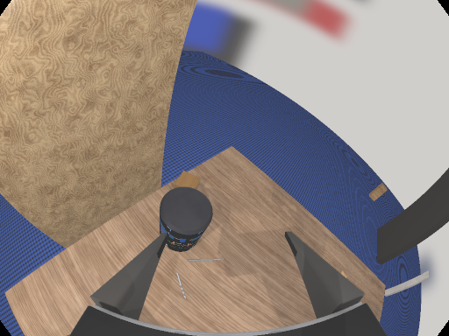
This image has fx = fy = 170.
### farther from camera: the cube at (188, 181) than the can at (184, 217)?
Yes.

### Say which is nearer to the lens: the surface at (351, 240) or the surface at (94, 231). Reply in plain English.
Looking at the surface at (351, 240) and the surface at (94, 231), what sits nearer the lens is the surface at (94, 231).

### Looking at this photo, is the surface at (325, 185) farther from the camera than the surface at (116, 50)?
Yes.

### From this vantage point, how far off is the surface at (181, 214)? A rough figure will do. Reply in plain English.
The surface at (181, 214) has a depth from the camera of 8 inches.

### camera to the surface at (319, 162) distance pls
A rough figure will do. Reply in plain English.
The depth of the surface at (319, 162) is 87 inches.

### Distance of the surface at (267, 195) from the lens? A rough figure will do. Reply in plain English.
Seen from the camera, the surface at (267, 195) lies at a depth of 17 inches.

